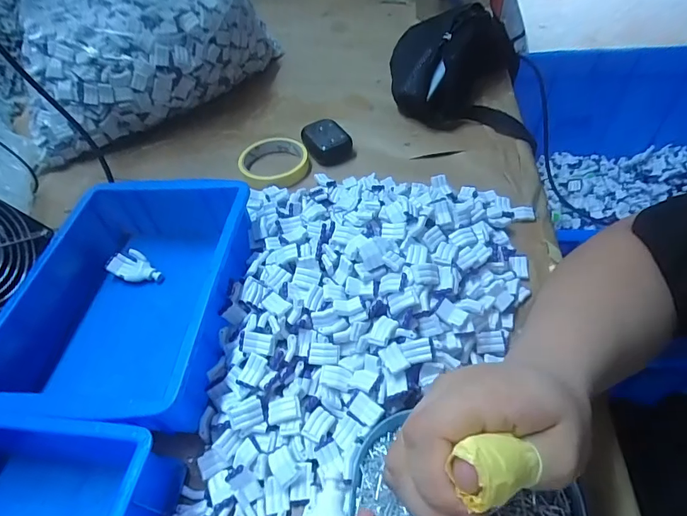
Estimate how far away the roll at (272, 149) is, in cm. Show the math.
Edge pixels: (237, 163), (310, 163)
Real size ≈ 9.7 cm
Apparent size = 310 - 237 = 73 px
Focal length ≈ 410 px
Distance from the camera = focal length × real size / apparent size = 410 × 9.7 / 73 = 54.5 cm
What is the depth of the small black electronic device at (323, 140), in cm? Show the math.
Edge pixels: (302, 141), (353, 141)
Real size ≈ 7.0 cm
Apparent size = 353 - 302 = 51 px
Distance from the camera = focal length × real size / apparent size = 410 × 7.0 / 51 = 56.3 cm
